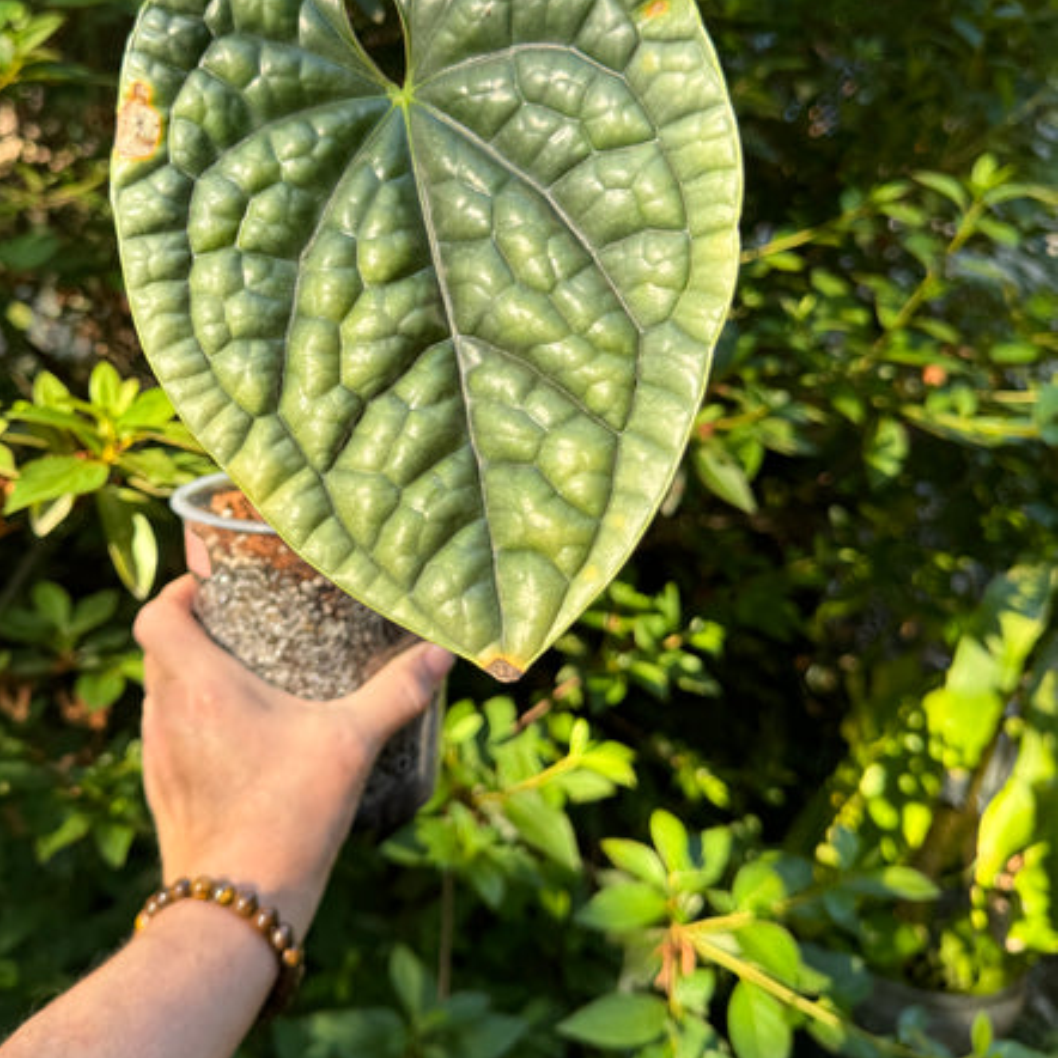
Q1. So how far away from us is the point at 666,896 in this picture?
[A] 74.3 cm
[B] 155.3 cm
A1. A

Q2. So how far away from us is the beaded bracelet at pixel 250,915 in this picture?
[A] 31.4 cm
[B] 61.4 cm
A2. B

Q3. So how far away from us is the point at 180,116 in this picture?
[A] 47.4 cm
[B] 28.3 cm
A3. A

Q4. So how far away from us is the anthurium luxurians leaf at pixel 436,226 in this picture?
[A] 49.2 cm
[B] 102.0 cm
A4. A

Q5. So how far away from us is the point at 489,96 in this picture?
[A] 49.2 cm
[B] 29.1 cm
A5. A

Q6. So how far away from us is the point at 233,915 in this picture?
[A] 38.1 cm
[B] 23.7 cm
[C] 61.2 cm
A6. C

